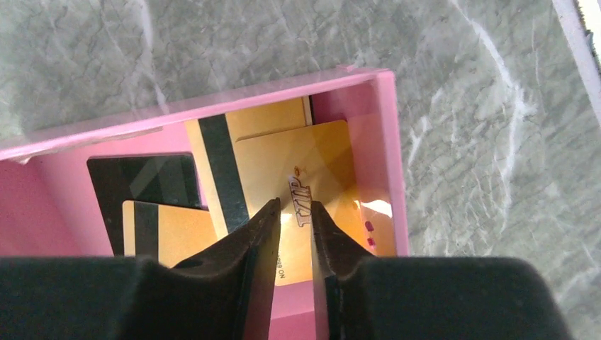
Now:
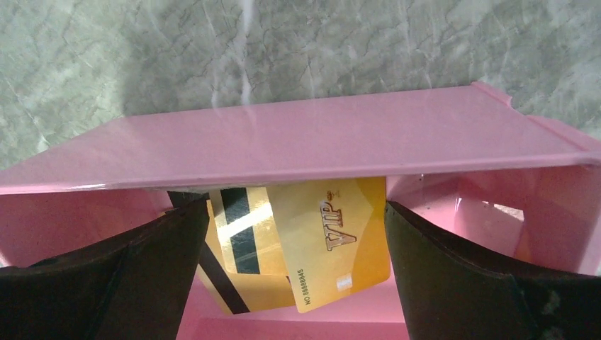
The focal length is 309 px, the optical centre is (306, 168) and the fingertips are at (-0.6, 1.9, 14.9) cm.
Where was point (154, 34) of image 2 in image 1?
[66, 63]
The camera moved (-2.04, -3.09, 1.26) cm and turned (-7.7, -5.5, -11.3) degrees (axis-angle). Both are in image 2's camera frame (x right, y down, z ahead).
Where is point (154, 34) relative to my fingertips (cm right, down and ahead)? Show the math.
Same point in image 1: (66, 63)
Lens distortion: small
Without the rotation = (66, 63) rotated by (7.7, 5.5, 11.3) degrees = (125, -20)
Disparity in y = -20 - 34 = -54 px
Pixels from centre = -20 - 168 = -188 px
Depth = (focal length * move down - pixels from centre * move ahead) / disparity = (309 * (-3.09) - (-188) * 1.26) / (-54) = (-954.81 - (-236.88)) / (-54) = -717.93 / (-54) = 13.3 cm
Right of the camera = (x - centre x) * depth / focal length = (154 - 306) * 13.3 / 309 = -6.5 cm
Down from the camera = (y - centre y) * depth / focal length = (34 - 168) * 13.3 / 309 = -5.8 cm
From the fingertips = (right, down, depth) - fingertips = (-6.5, -5.8, 13.3) - (-0.6, 1.9, 14.9) = (-5.9, -7.7, -1.6) cm
Between the fingers? no
